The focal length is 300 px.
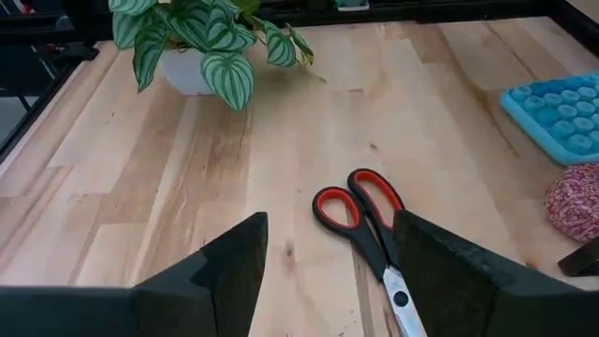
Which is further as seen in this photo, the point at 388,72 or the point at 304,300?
the point at 388,72

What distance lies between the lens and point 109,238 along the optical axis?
265 millimetres

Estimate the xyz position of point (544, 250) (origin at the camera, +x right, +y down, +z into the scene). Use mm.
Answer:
(193, 63, 238)

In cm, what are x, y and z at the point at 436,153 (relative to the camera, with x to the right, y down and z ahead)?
(13.7, -1.7, 30.6)

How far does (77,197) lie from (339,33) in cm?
40.7

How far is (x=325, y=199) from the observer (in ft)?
0.912

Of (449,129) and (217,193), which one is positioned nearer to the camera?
(217,193)

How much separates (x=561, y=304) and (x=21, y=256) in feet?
1.161

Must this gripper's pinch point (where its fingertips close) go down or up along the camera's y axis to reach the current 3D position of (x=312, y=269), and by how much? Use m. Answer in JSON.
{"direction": "down", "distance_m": 0.059}

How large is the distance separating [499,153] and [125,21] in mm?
387

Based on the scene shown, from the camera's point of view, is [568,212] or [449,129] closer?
[568,212]

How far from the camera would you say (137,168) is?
314 mm

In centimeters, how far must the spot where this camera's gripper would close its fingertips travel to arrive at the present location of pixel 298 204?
16.9

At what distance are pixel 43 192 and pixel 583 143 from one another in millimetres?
514

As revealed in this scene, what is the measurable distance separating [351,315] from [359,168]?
132 millimetres

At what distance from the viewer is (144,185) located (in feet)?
0.983

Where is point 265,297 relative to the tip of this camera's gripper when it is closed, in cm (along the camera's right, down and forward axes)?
(-3.7, 7.6, 11.8)

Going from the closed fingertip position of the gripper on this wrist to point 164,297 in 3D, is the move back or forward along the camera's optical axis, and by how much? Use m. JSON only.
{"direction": "back", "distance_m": 0.067}

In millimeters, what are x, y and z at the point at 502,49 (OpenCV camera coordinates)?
(282, -171, 421)

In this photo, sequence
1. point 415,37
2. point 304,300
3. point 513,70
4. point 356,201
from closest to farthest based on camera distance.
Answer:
point 304,300 < point 356,201 < point 513,70 < point 415,37

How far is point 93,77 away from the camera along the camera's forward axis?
42.6 cm

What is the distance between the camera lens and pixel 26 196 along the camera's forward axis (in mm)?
298

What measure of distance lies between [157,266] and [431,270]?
0.758 feet

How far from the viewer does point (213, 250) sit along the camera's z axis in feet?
0.242

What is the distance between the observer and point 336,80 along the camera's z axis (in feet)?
1.292

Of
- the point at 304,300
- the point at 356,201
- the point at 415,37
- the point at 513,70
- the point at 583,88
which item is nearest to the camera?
the point at 304,300

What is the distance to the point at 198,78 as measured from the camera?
355mm
